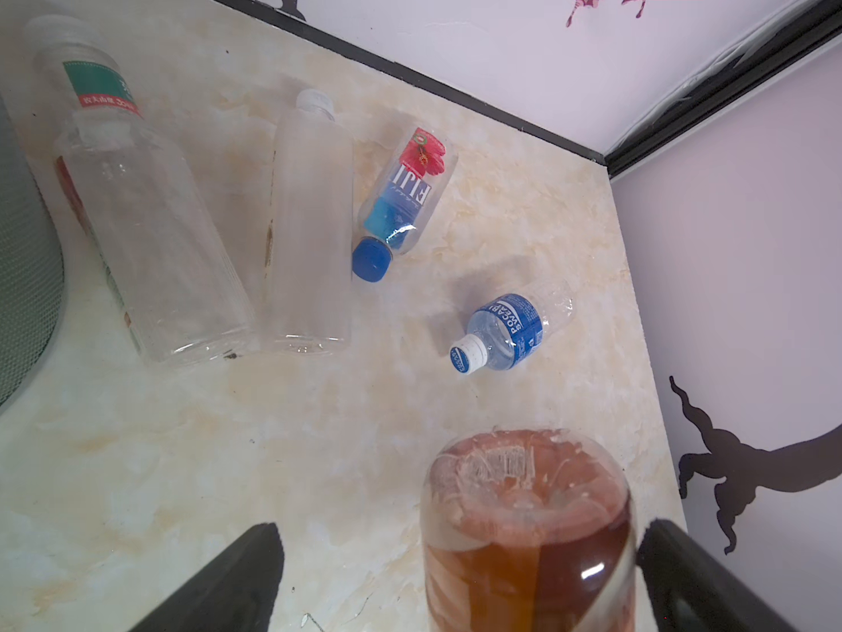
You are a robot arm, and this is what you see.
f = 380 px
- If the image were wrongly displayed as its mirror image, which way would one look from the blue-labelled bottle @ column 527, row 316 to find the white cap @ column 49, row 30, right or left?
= right
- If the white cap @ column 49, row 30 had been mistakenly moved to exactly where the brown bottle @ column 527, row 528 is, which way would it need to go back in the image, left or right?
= left
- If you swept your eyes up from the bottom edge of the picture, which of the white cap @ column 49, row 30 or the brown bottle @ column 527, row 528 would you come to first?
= the brown bottle
